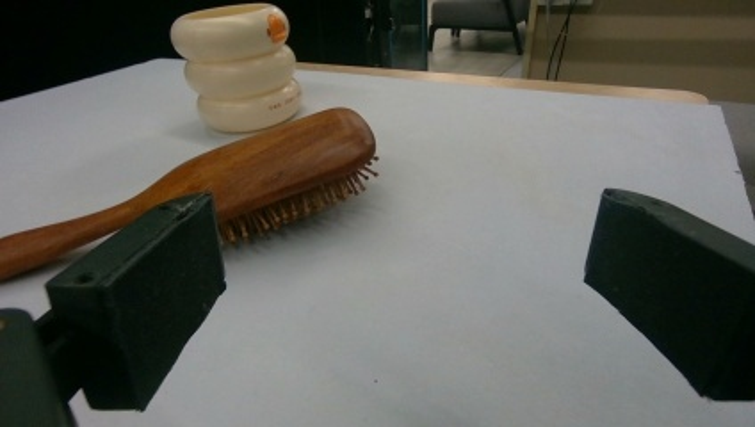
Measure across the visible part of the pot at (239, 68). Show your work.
Physical size ≈ 9.8 cm
Edges: (185, 78), (294, 59)
Size in pixels = sqrt((294 - 185)^2 + (78 - 59)^2) = 111 px
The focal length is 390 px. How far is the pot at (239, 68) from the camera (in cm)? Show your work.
Distance = focal length * physical size / size in pixels = 390 * 9.8 / 111 = 34.4 cm
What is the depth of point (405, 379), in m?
0.147
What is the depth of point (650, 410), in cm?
12.9
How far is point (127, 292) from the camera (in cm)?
6.2
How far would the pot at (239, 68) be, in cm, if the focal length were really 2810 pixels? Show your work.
Distance = focal length * physical size / size in pixels = 2810 * 9.8 / 111 = 248.1 cm
